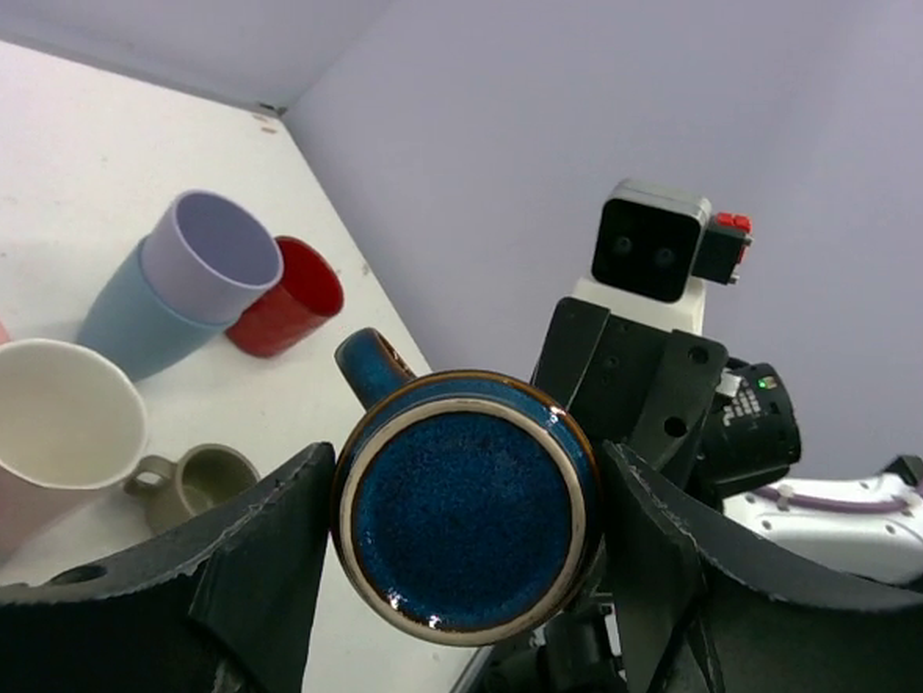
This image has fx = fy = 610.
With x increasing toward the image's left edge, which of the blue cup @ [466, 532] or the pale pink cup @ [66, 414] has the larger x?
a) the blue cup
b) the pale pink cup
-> b
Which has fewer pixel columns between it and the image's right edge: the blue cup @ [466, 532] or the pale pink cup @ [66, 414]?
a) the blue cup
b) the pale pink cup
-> a
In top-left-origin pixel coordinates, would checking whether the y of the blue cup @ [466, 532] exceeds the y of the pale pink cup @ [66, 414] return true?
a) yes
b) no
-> a
